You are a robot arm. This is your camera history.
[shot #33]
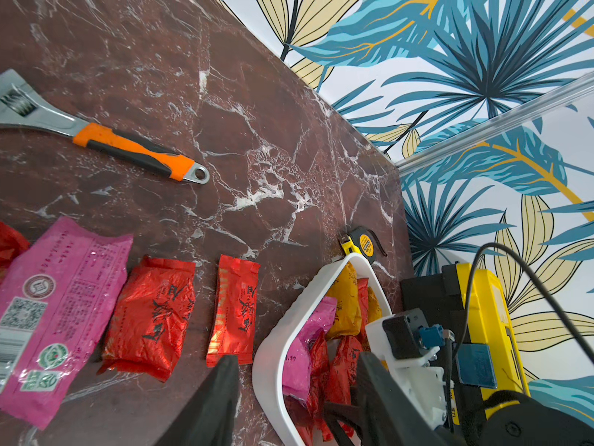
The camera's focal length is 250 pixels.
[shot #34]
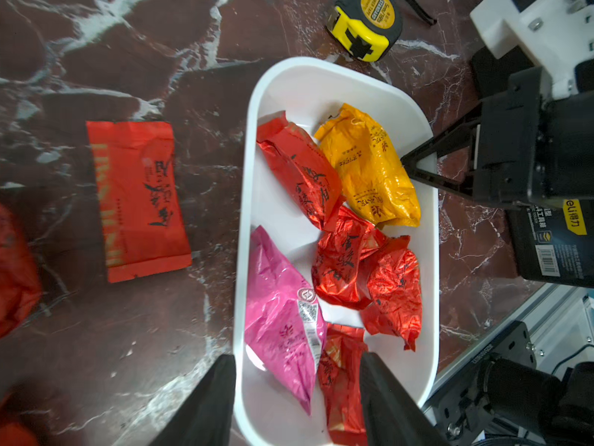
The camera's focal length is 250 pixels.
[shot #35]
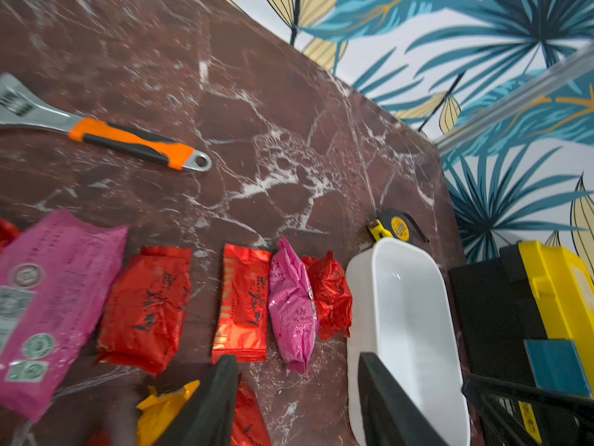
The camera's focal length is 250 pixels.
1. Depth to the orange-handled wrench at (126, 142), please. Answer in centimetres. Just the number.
23.8
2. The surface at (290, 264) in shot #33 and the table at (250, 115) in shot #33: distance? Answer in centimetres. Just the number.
22.4
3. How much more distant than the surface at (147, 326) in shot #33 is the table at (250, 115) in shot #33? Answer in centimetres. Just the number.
19.0
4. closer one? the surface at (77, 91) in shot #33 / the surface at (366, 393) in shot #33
surface at (366, 393) in shot #33
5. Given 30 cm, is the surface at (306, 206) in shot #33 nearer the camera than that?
no
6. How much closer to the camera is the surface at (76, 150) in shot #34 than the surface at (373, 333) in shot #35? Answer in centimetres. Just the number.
9.9
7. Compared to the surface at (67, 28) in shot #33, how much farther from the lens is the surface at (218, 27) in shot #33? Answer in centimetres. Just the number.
14.6
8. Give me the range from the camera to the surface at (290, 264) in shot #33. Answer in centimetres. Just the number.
37.2
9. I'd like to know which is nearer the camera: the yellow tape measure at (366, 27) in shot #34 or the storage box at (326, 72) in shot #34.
storage box
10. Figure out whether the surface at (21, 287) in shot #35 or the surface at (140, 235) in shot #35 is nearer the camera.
surface at (21, 287) in shot #35
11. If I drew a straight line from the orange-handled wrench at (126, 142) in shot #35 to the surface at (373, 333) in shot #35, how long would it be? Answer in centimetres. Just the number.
31.3
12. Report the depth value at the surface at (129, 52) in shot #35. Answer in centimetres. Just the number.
28.2
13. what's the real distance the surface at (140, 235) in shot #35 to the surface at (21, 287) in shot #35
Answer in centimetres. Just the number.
8.4
